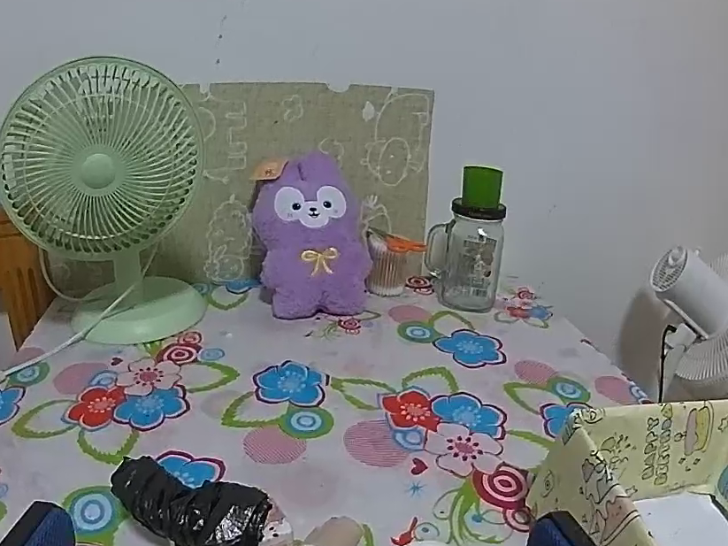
Q1. Suppose a caption reads 'the green lid appears on the right side of the green fan'. Is the caption in error?
A1. No

Q2. Imagine showing someone this image flipped left-to-right; which object would they see farther right, the green fan or the purple plush toy?
A2. The green fan

Q3. From the viewpoint of someone looking back toward the camera, is the purple plush toy right of the green lid?
A3. Yes

